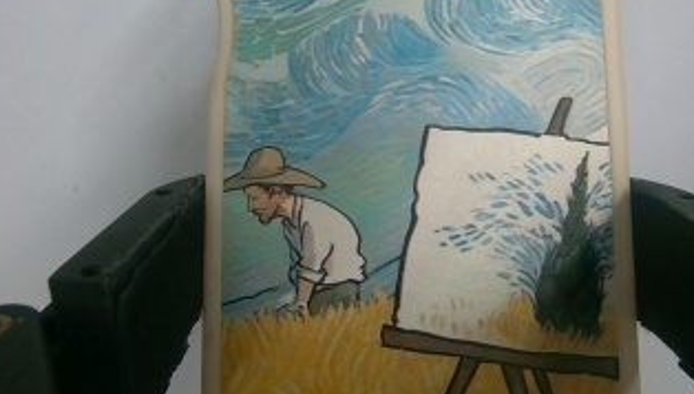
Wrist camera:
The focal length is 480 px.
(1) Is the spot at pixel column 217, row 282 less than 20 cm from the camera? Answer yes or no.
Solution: Yes.
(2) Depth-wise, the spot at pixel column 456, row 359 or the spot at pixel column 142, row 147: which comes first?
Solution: Out of the spot at pixel column 456, row 359 and the spot at pixel column 142, row 147, closest to the camera is the spot at pixel column 456, row 359.
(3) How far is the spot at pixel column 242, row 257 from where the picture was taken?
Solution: In this image, the depth of the spot at pixel column 242, row 257 is roughly 7.9 cm.
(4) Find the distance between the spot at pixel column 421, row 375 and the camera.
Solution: The spot at pixel column 421, row 375 sits 7.8 cm from the camera.
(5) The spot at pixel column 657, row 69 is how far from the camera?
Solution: From the lens, the spot at pixel column 657, row 69 is about 16.6 cm away.
